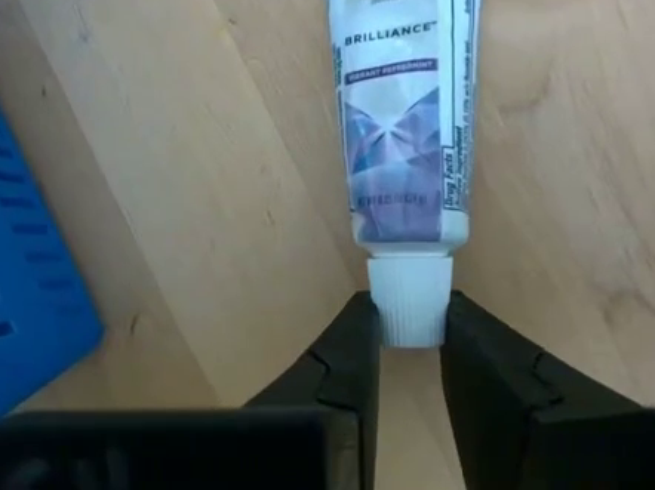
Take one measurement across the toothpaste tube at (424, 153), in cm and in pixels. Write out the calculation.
Real size ≈ 2.6 cm
Endpoints: (344, 153), (471, 153)
Apparent size = 471 - 344 = 127 px
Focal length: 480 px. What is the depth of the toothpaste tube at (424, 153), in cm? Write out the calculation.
Distance from the camera = focal length * real size / apparent size = 480 * 2.6 / 127 = 9.8 cm
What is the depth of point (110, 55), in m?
0.123
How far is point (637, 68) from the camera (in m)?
0.103
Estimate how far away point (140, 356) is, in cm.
12.6
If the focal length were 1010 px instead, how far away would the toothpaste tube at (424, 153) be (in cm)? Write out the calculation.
Distance from the camera = focal length * real size / apparent size = 1010 * 2.6 / 127 = 20.7 cm
